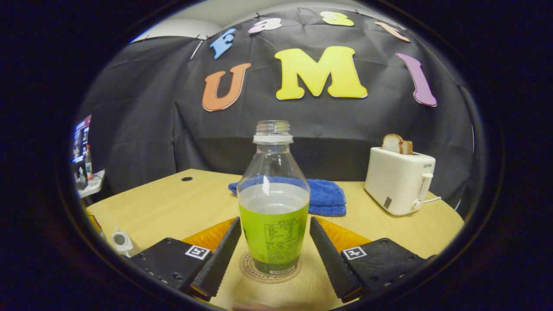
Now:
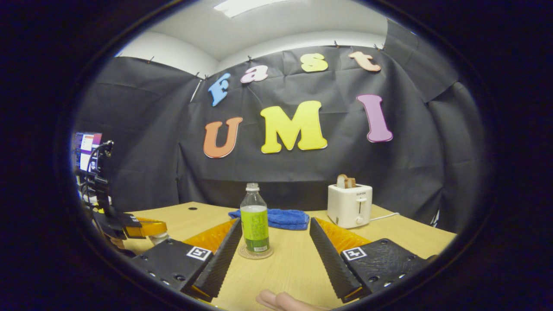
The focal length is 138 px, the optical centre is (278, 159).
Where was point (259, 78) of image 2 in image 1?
[270, 28]
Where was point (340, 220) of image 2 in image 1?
[394, 203]
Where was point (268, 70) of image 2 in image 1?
[282, 21]
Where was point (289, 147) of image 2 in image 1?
[316, 93]
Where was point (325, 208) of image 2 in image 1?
[362, 181]
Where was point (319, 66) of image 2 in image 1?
[343, 22]
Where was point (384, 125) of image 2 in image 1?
[428, 88]
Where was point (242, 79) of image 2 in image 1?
[250, 30]
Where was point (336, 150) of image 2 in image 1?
[379, 103]
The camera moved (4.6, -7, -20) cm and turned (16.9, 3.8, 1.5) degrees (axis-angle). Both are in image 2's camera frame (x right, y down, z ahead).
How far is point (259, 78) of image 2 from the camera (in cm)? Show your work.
In image 1: (270, 28)
Lens distortion: too large to triangulate
Depth: about 90.4 cm
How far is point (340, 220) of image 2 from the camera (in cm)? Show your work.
In image 1: (394, 203)
Lens distortion: too large to triangulate
Depth: about 39.6 cm
